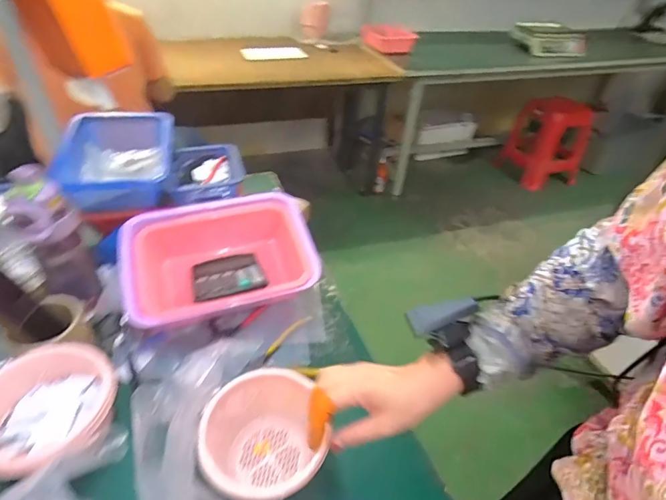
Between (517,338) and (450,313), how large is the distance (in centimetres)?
6.6

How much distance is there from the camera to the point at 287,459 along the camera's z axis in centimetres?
53.1

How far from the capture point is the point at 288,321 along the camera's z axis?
2.367 feet

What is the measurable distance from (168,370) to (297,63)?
2.235m

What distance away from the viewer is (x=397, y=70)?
228.8cm

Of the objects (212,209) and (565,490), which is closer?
(565,490)

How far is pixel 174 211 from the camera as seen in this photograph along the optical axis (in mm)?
750

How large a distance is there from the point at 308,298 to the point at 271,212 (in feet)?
0.593

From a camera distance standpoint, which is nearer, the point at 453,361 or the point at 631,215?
the point at 631,215

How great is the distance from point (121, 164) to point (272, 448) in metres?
0.694

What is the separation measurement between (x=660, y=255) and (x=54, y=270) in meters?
0.784

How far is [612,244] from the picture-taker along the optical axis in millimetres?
329

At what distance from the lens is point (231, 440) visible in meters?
0.577

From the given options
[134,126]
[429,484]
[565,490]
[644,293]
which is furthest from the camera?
[134,126]

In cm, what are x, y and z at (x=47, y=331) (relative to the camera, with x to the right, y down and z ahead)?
(-42.1, 12.0, 59.9)

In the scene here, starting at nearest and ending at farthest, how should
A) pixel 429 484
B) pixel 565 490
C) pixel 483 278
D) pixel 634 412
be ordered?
pixel 634 412, pixel 565 490, pixel 429 484, pixel 483 278

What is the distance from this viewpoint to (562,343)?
0.387 meters

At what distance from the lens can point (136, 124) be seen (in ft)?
2.996

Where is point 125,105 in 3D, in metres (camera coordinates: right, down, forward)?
(-0.755, -0.526, 1.480)

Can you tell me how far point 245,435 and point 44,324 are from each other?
13.36 inches

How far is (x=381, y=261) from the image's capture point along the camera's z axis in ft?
7.175

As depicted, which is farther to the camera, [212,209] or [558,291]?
[212,209]

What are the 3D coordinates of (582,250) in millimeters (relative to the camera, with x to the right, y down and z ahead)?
(230, 0, 374)
